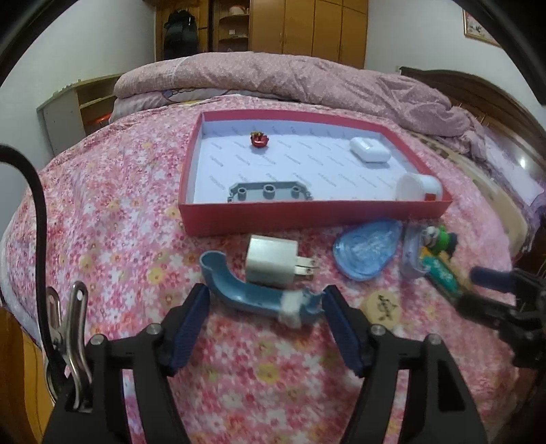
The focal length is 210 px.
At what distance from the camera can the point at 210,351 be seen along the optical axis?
0.103 meters

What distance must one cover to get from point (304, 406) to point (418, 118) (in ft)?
3.003

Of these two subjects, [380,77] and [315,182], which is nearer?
[315,182]

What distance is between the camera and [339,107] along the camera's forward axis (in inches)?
23.75

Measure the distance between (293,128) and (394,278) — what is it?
0.738 feet

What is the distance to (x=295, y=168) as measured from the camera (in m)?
0.204

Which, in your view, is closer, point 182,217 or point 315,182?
point 182,217

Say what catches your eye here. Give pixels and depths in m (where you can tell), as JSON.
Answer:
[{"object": "pink floral bedspread", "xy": [113, 212], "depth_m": 0.148}, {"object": "white band", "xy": [291, 308]}]

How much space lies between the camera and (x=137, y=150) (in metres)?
0.217

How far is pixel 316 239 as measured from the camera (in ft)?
0.508

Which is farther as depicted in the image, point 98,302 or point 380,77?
point 380,77

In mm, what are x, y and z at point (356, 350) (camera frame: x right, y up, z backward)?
(36, -46, -67)

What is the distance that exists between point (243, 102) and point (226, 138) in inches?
10.49

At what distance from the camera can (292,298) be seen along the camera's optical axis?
4.44 inches

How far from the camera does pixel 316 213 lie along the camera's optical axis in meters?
0.146

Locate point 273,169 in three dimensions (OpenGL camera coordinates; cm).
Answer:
(0.9, 6.4, -20.1)

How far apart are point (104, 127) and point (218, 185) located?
36.2 cm

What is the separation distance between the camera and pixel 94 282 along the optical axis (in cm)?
11.1
